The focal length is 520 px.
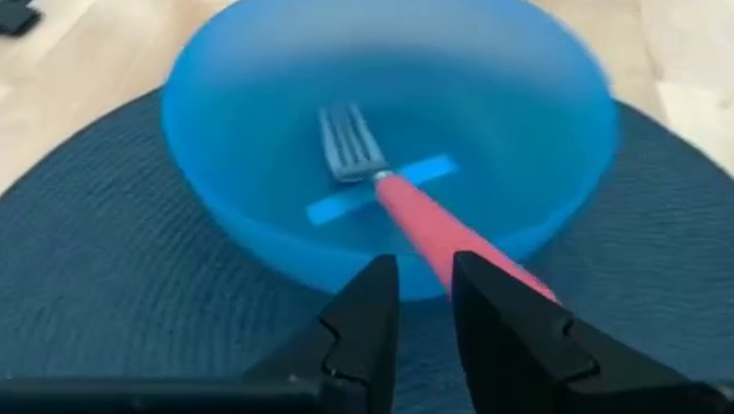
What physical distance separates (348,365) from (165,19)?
34.1 cm

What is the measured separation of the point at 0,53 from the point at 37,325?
8.10 inches

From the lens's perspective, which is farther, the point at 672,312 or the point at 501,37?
the point at 501,37

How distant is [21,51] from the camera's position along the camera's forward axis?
1.040 ft

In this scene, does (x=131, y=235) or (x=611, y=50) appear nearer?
(x=131, y=235)

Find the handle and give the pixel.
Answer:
[438,219]

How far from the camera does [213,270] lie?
8.66 inches

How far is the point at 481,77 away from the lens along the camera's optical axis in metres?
0.246

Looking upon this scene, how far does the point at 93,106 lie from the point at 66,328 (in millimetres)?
138

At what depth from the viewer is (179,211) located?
0.238 m

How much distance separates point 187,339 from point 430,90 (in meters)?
0.162

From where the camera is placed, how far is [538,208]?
0.204 meters

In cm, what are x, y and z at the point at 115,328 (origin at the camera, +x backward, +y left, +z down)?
(-20.3, 9.8, 4.7)

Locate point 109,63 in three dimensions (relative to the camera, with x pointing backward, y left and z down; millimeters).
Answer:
(-311, 157, -87)

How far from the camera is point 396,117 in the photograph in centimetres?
27.0

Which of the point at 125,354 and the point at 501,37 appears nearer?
the point at 125,354

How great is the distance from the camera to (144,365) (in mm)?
194

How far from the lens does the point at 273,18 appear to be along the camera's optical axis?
0.759 ft
